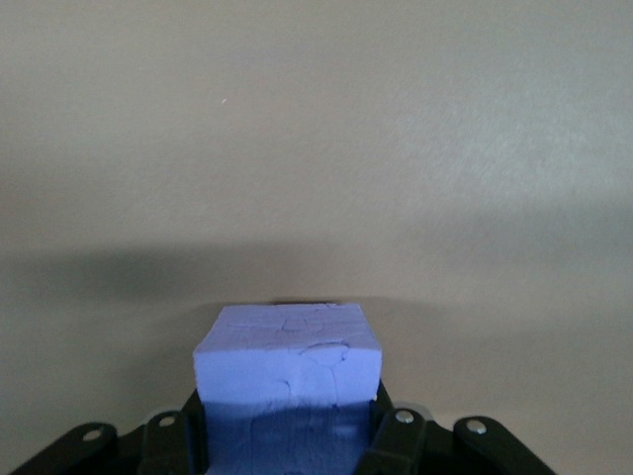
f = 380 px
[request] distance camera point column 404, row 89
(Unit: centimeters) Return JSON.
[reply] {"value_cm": 19.7}
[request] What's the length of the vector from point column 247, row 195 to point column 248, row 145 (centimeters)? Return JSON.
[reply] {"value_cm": 2.6}
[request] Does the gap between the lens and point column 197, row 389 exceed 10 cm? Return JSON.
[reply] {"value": true}
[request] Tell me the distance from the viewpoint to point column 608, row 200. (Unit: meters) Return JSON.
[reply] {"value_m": 0.195}
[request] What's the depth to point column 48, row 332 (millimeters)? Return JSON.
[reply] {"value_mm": 217}
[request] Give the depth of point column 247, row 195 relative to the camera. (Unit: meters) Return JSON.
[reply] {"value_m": 0.206}
